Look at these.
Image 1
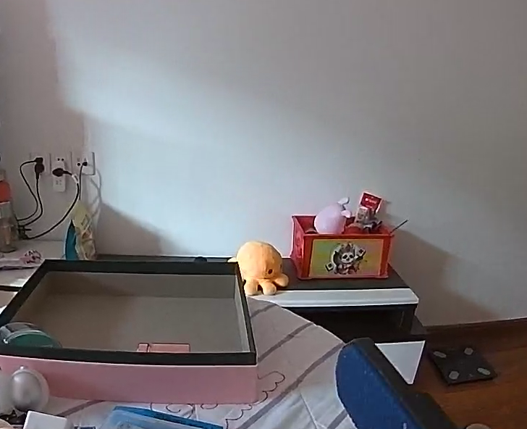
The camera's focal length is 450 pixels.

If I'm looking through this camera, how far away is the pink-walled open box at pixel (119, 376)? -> It's roughly 38.6 centimetres from the lens.
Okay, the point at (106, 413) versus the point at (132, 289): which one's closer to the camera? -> The point at (106, 413), by the look of it.
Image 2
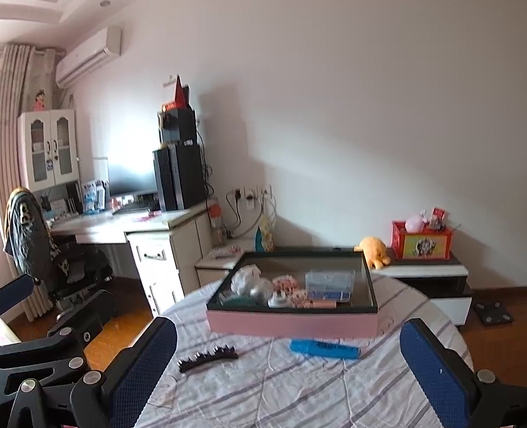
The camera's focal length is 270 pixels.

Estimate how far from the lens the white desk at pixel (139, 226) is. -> 129.5 centimetres, roughly.
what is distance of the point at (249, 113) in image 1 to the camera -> The point at (249, 113) in image 1 sits about 154.1 centimetres away.
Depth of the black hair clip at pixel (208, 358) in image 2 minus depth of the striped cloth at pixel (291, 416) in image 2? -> Estimated 10.8 centimetres.
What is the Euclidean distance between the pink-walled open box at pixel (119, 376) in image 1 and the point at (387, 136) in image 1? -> I get 144.1 centimetres.
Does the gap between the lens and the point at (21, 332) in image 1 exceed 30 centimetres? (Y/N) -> Y
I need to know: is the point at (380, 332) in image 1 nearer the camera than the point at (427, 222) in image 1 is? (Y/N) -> Y
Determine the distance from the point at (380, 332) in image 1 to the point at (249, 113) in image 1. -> approx 85.8 centimetres
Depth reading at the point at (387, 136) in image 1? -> The depth is 161.8 centimetres.
